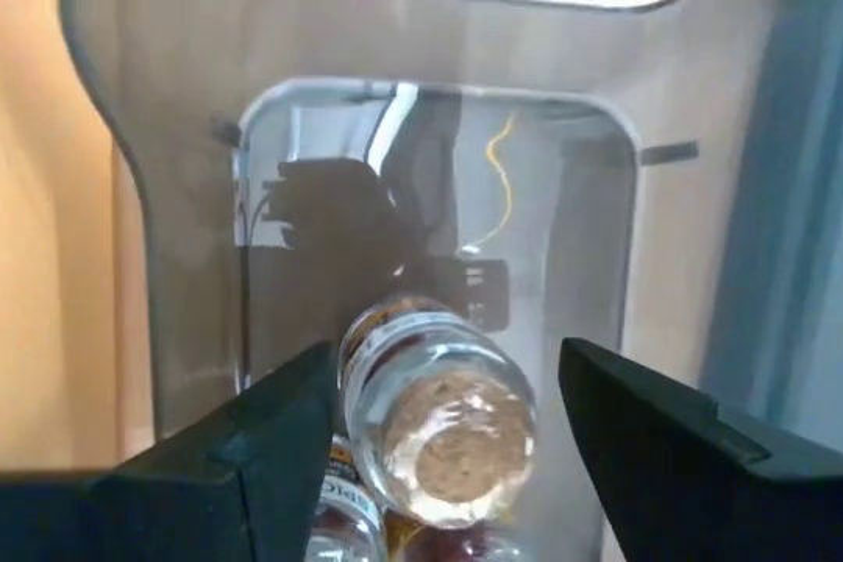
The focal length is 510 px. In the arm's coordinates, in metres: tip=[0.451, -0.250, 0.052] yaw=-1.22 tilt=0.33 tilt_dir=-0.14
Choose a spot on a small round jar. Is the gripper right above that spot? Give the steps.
Small round jar: pixel (436, 420)
Spot straight below the gripper: (447, 367)
Gap right in the image ≈ -0.005 m
Gap up in the image ≈ -0.007 m
Image right, in the arm's axes = (cos(yaw), sin(yaw)) = (cos(-1.22), sin(-1.22)) = (0.344, -0.939)
Image up, in the arm's axes = (-sin(yaw), cos(yaw)) = (0.939, 0.344)
Move = gap right × image right + gap up × image up = -0.005 × (0.344, -0.939) + (-0.007) × (0.939, 0.344) = (-0.008, 0.002) m
New position = tip + move = (0.451, -0.250) + (-0.008, 0.002) = (0.443, -0.248) m
Distance to move = √((-0.008)² + 0.002²) = 0.008 m
Lined up (within 0.02 m)? 0.008 < 0.02, so yes
